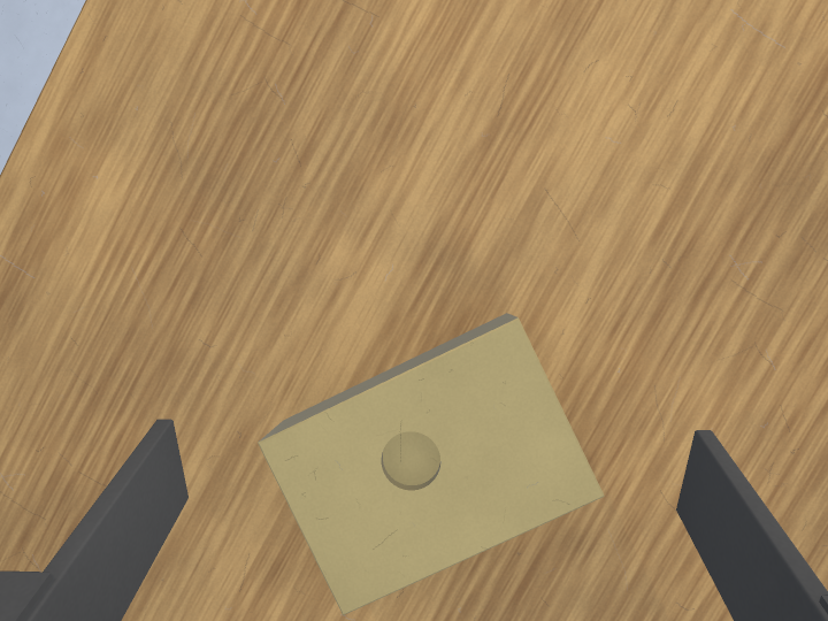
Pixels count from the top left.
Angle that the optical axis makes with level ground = 87°
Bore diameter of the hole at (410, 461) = 1.7 cm
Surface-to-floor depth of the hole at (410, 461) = 0.4 cm
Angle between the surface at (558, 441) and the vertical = 90°
